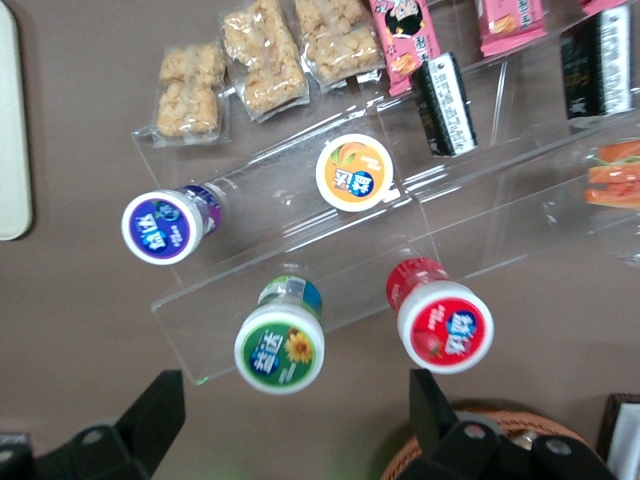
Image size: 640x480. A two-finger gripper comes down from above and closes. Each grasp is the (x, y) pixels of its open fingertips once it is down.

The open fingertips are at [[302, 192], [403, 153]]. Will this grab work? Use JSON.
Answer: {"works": true}

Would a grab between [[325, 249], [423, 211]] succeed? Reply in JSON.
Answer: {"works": false, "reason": "misses"}

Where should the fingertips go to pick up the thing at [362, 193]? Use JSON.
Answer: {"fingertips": [[331, 216], [375, 128]]}

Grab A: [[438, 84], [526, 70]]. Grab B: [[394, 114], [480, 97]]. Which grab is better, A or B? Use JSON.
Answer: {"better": "B", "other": "finger_hits_object"}

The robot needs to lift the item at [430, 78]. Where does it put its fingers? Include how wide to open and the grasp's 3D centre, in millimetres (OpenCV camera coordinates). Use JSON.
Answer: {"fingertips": [[409, 122], [470, 100]], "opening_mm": 52, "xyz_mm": [95, -107, 317]}

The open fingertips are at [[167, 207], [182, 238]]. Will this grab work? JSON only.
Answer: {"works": false, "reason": "too_narrow"}

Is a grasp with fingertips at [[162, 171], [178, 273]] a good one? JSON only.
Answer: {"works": true}

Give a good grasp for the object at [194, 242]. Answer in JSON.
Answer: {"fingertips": [[154, 178], [195, 265]]}

